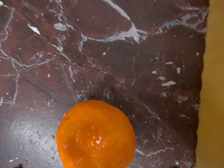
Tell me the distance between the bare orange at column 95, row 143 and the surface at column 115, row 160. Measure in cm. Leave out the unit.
1.9
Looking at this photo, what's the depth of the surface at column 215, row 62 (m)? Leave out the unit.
0.128
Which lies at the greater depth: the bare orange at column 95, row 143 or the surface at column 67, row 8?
surface at column 67, row 8
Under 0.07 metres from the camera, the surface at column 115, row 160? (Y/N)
N.
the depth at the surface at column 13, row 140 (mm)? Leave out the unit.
165
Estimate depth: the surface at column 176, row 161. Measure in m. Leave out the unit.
0.163
